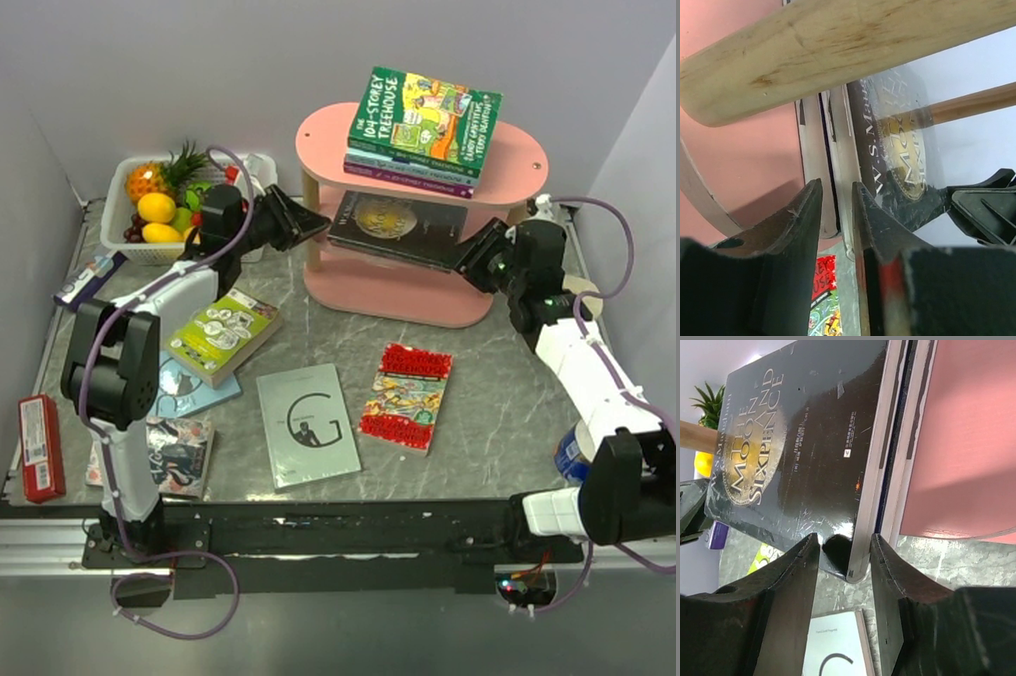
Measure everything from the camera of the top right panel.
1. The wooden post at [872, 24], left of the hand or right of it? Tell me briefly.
Right.
